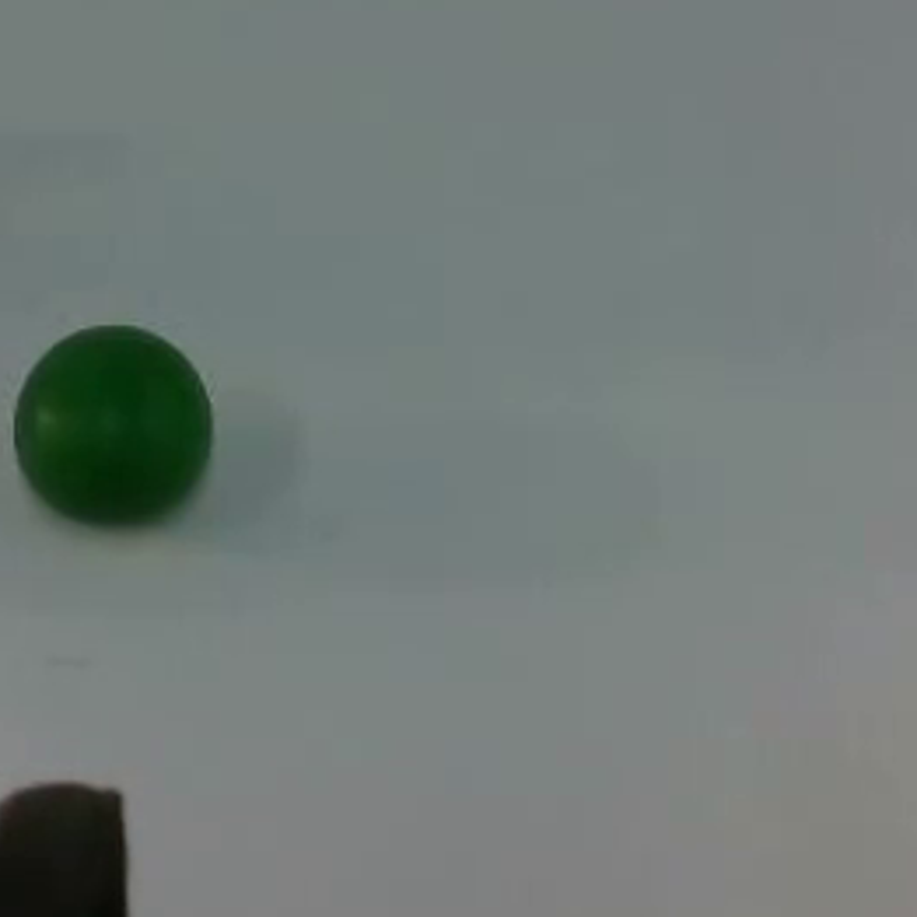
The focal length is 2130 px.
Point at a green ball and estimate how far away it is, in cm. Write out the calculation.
Pixel: (117, 414)
Edges: (15, 425), (211, 425)
Size in the image = 211 - 15 = 196 px
Physical size ≈ 4.2 cm
Distance = focal length * physical size / size in the image = 2130 * 4.2 / 196 = 45.6 cm
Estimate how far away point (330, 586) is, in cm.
46.1
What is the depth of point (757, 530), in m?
0.47
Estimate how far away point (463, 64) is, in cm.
56.9
